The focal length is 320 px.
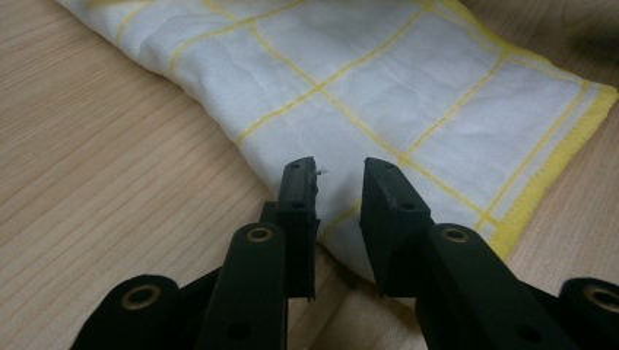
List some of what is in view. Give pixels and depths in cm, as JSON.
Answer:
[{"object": "cloth", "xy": [380, 80], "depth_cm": 14.8}]

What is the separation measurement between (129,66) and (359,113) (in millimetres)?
115

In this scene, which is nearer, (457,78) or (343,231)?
(343,231)

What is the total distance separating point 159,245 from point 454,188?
0.112m

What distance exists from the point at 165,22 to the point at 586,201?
18.9cm

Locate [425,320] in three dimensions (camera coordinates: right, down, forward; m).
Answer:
(0.026, 0.032, 0.070)

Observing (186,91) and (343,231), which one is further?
(186,91)

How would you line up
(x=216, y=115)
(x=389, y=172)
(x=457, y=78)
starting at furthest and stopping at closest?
1. (x=457, y=78)
2. (x=216, y=115)
3. (x=389, y=172)

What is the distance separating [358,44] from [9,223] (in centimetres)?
16.3

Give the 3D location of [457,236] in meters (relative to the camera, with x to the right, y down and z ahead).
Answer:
(0.033, 0.014, 0.070)

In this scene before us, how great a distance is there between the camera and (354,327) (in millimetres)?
100

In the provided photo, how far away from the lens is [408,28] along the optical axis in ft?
0.529

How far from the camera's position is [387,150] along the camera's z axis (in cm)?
13.0

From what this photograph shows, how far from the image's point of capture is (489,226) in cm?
11.4

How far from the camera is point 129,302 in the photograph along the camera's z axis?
0.054m

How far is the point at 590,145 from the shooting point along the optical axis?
0.137 meters

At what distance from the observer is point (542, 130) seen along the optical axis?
0.132 m

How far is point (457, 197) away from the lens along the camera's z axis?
0.397 feet
